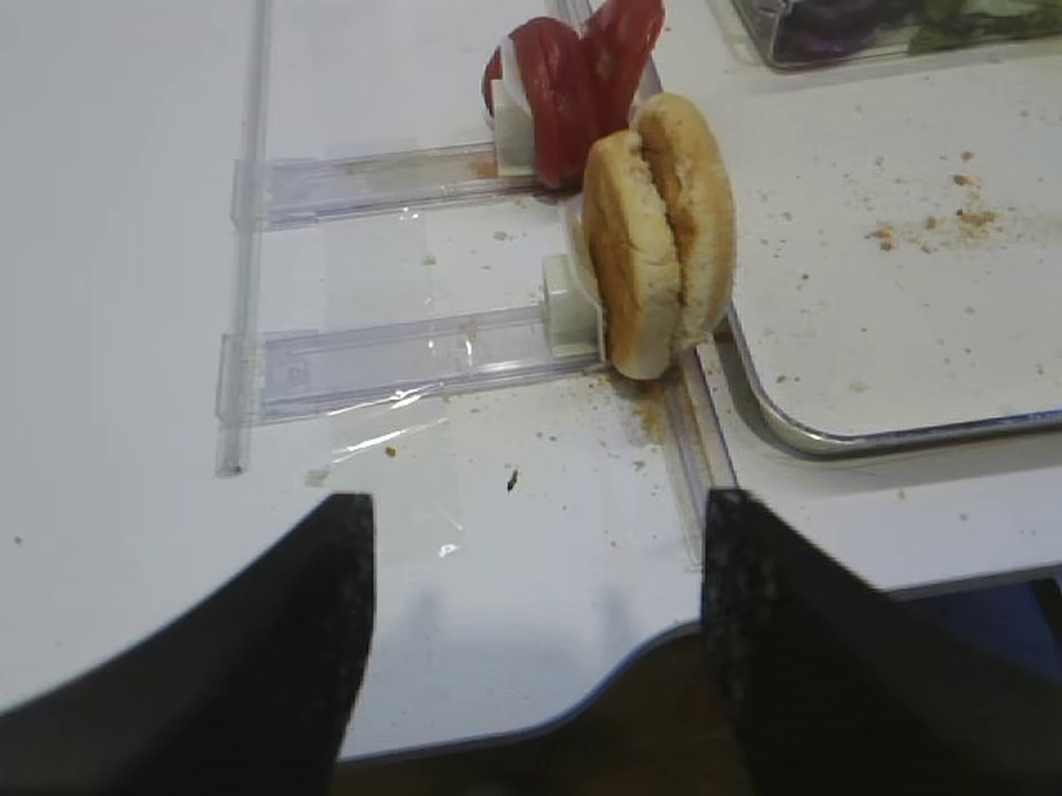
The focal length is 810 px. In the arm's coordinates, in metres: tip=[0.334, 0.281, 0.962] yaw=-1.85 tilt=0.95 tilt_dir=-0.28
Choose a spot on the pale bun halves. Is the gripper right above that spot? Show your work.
Pale bun halves: at (659, 231)
Going straight down, the gripper lands at: (534, 725)
Gap right in the picture ≈ 0.040 m
Gap up in the picture ≈ 0.129 m
Picture right, in the arm's axes = (cos(yaw), sin(yaw)) = (cos(-1.85), sin(-1.85)) = (-0.276, -0.961)
Picture up, in the arm's axes = (-sin(yaw), cos(yaw)) = (0.961, -0.276)
Move = gap right × picture right + gap up × picture up = 0.040 × (-0.276, -0.961) + 0.129 × (0.961, -0.276) = (0.113, -0.074) m
New position = tip + move = (0.334, 0.281) + (0.113, -0.074) = (0.447, 0.207) m
Length of the move = √(0.113² + (-0.074)²) = 0.135 m
Lined up (within 0.02 m)? 0.135 ≥ 0.02, so no
